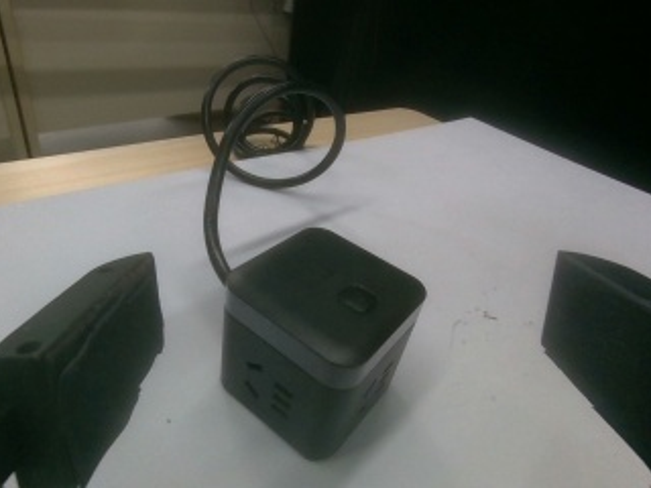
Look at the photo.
> How far off is the black cube-shaped power socket @ (320, 332) from whoever took this picture?
143 mm
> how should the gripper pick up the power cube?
Close the jaws on opposite sides of the body and lift gently, leaving slack so the cord doesn't tug.
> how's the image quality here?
It's dim and a bit soft and grainy, with dark objects losing detail.
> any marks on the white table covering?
Yes, there are a few small brownish specks on it to the right of the cube.
